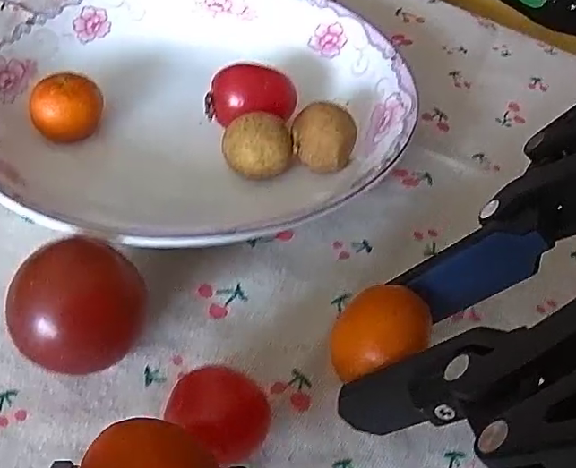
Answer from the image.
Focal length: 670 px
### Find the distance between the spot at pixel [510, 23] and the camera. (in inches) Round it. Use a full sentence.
The camera sees the spot at pixel [510, 23] at a depth of 23 in.

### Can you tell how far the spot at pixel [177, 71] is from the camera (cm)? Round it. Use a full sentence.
The distance from the camera to the spot at pixel [177, 71] is 30 cm.

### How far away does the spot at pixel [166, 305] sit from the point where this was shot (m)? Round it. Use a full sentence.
The z-distance from the camera to the spot at pixel [166, 305] is 0.22 m.

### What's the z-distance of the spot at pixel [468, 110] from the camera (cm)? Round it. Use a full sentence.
Looking through the camera, the spot at pixel [468, 110] is about 31 cm away.

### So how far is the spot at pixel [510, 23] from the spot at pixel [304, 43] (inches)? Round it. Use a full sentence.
The spot at pixel [304, 43] lies at a distance from the spot at pixel [510, 23] of about 14 in.

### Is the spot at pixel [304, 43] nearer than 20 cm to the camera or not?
No.

